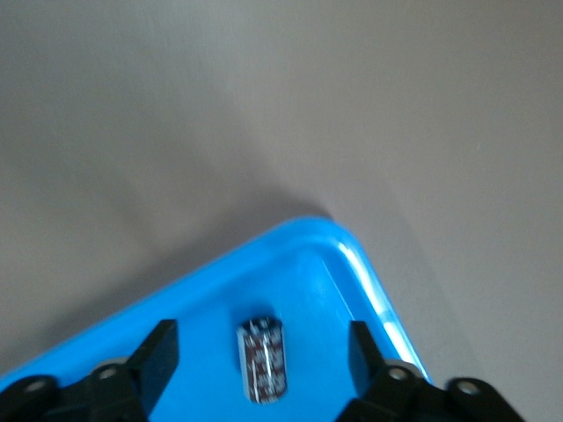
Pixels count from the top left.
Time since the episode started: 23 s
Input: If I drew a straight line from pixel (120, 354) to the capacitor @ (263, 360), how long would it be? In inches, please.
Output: 3.8
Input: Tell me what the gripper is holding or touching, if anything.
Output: The gripper doesn't appear to be holding anything, as its fingers are open with a gap between them.
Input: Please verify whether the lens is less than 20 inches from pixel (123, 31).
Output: yes
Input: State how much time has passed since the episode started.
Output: 23 seconds have passed since the episode started.
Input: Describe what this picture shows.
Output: A dark brown cylindrical component with pale markings, which looks like a capacitor, lies in a blue tray on a plain grey surface, with two black gripper fingers at the bottom edge.
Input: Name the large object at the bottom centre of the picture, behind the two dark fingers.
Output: It is a blue tray with a rounded corner.
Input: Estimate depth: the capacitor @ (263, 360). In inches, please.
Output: 8.3
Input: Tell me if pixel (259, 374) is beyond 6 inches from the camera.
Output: yes
